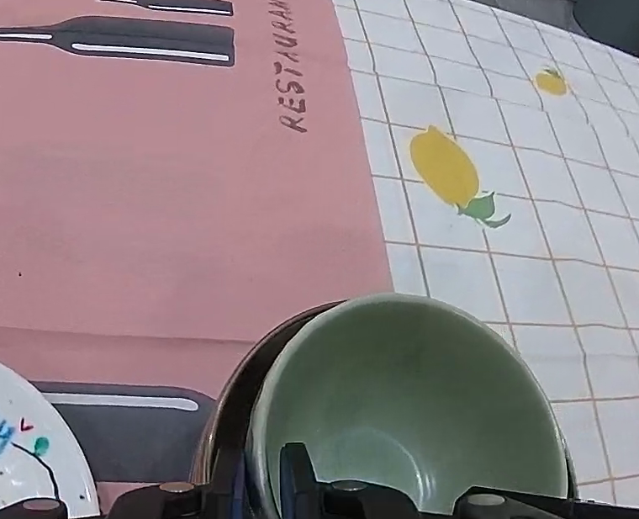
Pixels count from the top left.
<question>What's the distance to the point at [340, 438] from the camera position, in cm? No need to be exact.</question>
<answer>Roughly 19 cm from the viewpoint.</answer>
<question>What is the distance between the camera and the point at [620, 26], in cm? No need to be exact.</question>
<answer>Looks like 143 cm.</answer>
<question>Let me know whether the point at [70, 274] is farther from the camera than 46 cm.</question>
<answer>No.</answer>
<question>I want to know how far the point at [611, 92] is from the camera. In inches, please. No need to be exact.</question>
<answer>The camera is 21 in from the point at [611, 92].</answer>
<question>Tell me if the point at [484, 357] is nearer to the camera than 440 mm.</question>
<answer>Yes.</answer>
